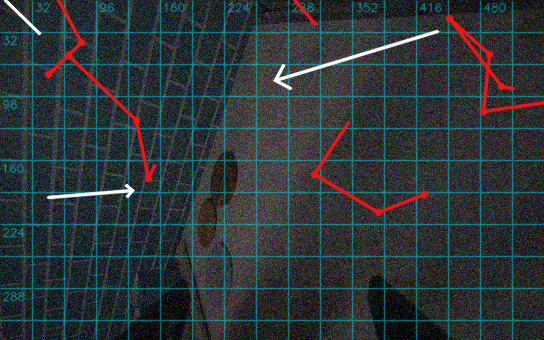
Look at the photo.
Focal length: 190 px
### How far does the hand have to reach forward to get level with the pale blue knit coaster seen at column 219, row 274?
~19 cm

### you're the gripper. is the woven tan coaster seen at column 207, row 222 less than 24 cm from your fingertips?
No

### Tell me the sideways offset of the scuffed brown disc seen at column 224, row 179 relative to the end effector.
11 cm to the left

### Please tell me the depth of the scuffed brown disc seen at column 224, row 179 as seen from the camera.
~40 cm

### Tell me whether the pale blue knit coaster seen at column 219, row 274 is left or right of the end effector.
Left

